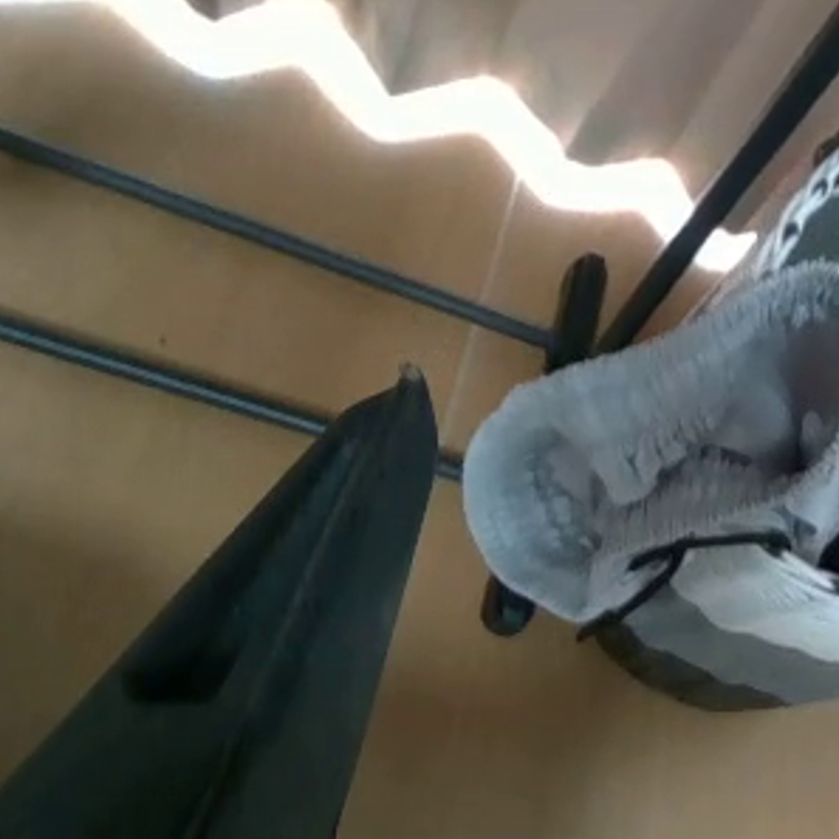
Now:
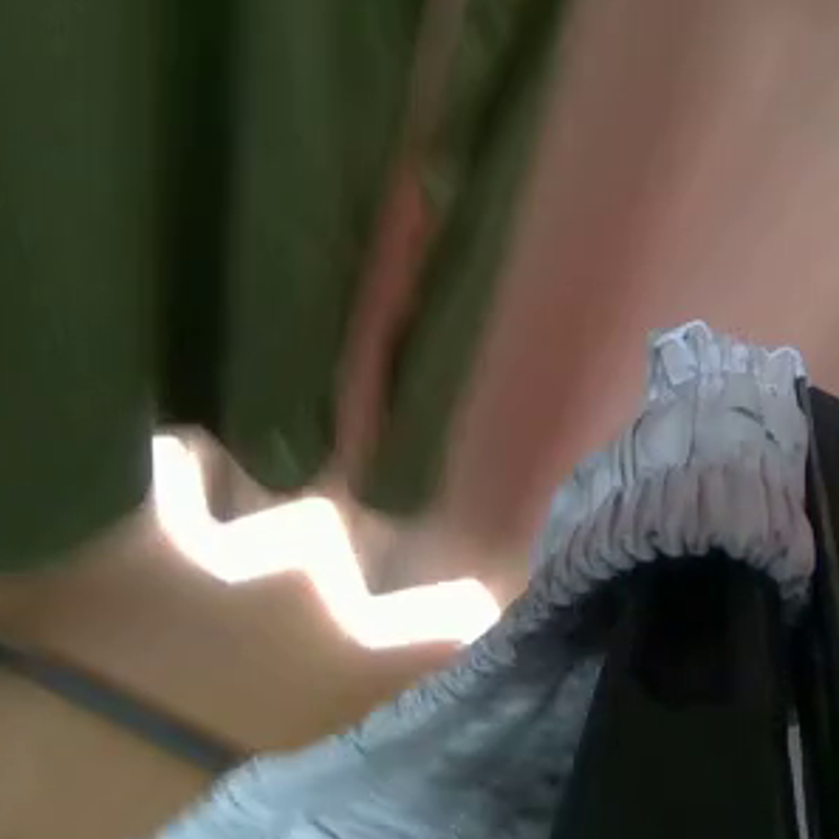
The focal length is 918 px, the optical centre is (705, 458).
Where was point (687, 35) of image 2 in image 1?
out of view
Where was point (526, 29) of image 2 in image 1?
out of view
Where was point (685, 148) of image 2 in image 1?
out of view
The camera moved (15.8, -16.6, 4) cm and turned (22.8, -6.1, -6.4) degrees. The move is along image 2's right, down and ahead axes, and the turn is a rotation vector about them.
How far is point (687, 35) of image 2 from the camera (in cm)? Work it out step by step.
Match in image 1: out of view, so can't triangulate
Depth by eye ≈ 48.3 cm
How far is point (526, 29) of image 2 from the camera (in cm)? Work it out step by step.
Match in image 1: out of view, so can't triangulate
Depth by eye ≈ 50.2 cm
